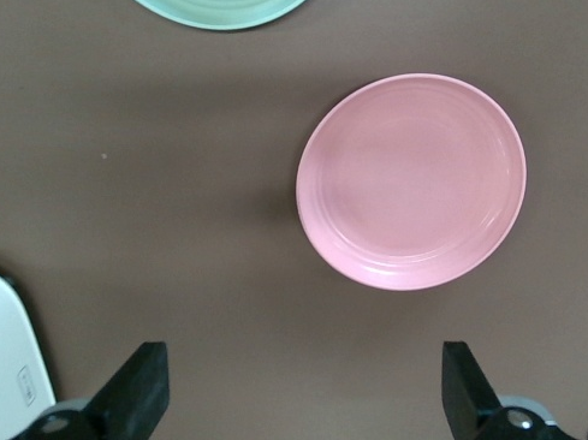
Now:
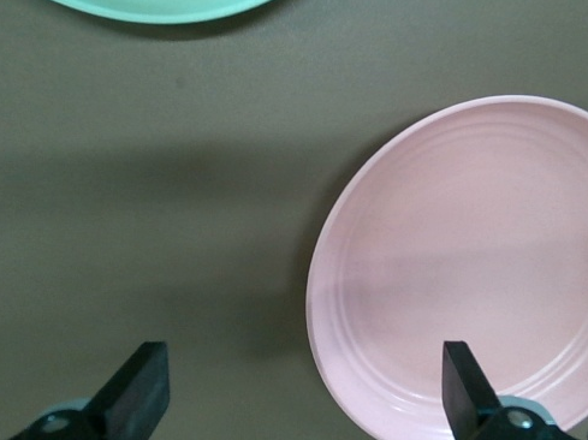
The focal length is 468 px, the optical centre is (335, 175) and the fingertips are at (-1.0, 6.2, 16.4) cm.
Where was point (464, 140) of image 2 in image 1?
[396, 97]
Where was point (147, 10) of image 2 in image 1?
[211, 21]
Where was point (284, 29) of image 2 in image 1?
[291, 27]
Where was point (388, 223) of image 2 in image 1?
[350, 144]
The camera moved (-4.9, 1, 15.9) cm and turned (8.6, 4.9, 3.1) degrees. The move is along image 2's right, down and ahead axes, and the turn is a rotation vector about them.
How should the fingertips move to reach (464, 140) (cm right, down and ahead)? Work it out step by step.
Match in image 1: (396, 97)
Lens distortion: small
Corrected for the turn = (396, 97) rotated by (-8.6, -4.9, -3.1) degrees = (353, 166)
Disparity in x = 353 - 464 = -111 px
Pixels from centre = 353 - 335 = 18 px
Depth = (focal length · move right - pixels from centre · move ahead) / disparity = (468 · (-4.9) - 18 · 15.9) / (-111) = (-2293.2 - 286.2) / (-111) = -2579.4 / (-111) = 23.2 cm
Right of the camera = (x - centre x) · depth / focal length = (464 - 335) · 23.2 / 468 = 6.4 cm
Down from the camera = (y - centre y) · depth / focal length = (140 - 175) · 23.2 / 468 = -1.7 cm
Offset = (right, down, depth) - fingertips = (6.4, -1.7, 23.2) - (-1.0, 6.2, 16.4) = (7.4, -7.9, 6.8) cm
Between the fingers? no
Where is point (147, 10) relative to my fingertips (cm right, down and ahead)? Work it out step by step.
Match in image 1: (211, 21)
Lens distortion: small
Corrected for the turn = (211, 21) rotated by (-8.6, -4.9, -3.1) degrees = (166, 101)
Disparity in y = 101 - 10 = 91 px
Pixels from centre = 101 - 175 = -74 px
Depth = (focal length · move down - pixels from centre · move ahead) / disparity = (468 · 1 - (-74) · 15.9) / 91 = (468 - (-1176.6)) / 91 = 1644.6 / 91 = 18.1 cm
Right of the camera ≈ -7.4 cm
Down from the camera ≈ -6.5 cm
Offset = (right, down, depth) - fingertips = (-7.4, -6.5, 18.1) - (-1.0, 6.2, 16.4) = (-6.4, -12.7, 1.7) cm
Between the fingers? no
